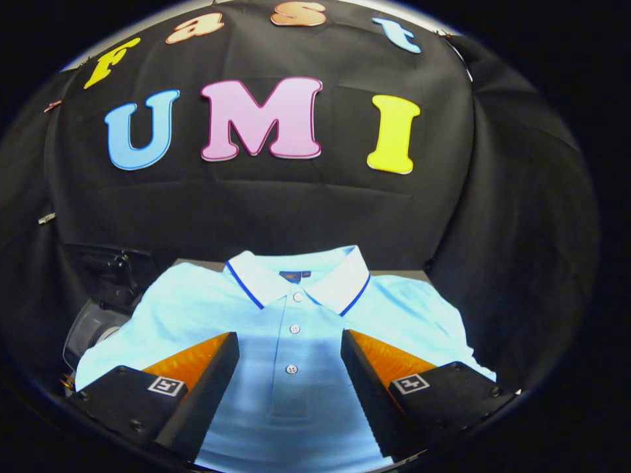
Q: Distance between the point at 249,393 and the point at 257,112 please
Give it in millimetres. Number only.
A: 650
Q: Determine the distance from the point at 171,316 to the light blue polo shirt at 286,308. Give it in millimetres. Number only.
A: 115
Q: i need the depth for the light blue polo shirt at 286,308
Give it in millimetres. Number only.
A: 188
